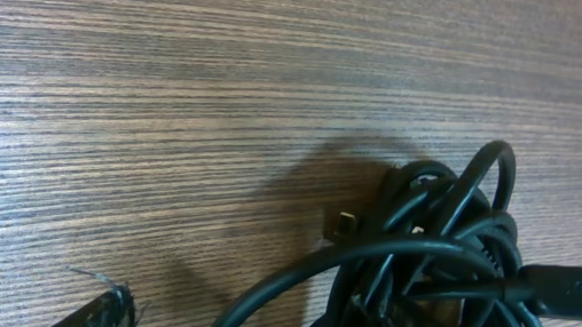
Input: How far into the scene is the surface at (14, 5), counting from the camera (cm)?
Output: The surface at (14, 5) sits about 10.2 centimetres away.
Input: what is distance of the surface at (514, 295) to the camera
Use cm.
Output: 11.5 centimetres or so.
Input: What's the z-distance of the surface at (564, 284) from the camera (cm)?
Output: The depth is 11.4 centimetres.
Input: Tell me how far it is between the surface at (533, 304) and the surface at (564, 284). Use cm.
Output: Roughly 1.1 centimetres in a straight line.
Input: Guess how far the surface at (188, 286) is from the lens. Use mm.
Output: 120 millimetres, roughly.
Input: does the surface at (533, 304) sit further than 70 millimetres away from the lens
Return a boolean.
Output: true
